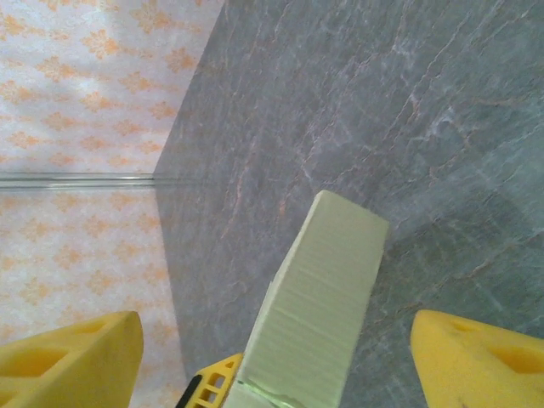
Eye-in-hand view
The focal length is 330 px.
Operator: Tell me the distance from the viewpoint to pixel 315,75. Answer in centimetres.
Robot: 33.4
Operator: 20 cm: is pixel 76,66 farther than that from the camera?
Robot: Yes
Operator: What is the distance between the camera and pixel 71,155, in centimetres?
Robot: 76.4
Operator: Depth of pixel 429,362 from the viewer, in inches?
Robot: 3.3
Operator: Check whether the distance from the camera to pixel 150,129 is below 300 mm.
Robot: No
